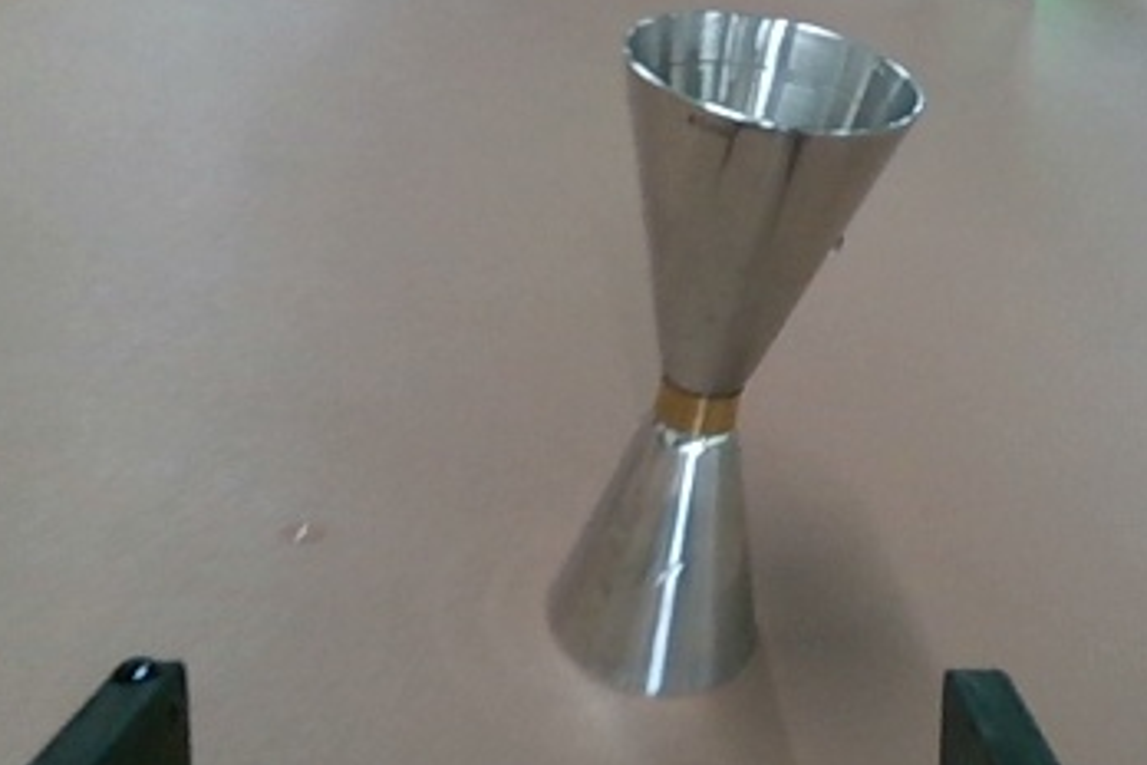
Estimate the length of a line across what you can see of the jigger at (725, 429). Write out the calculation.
Real size ≈ 12.1 cm
Edges: (690, 690), (782, 17)
Size in pixels = √((782 - 690)² + (690 - 17)²) = 679 px
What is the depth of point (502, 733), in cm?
21.5
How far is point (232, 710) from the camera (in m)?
0.211
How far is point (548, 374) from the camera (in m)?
0.312
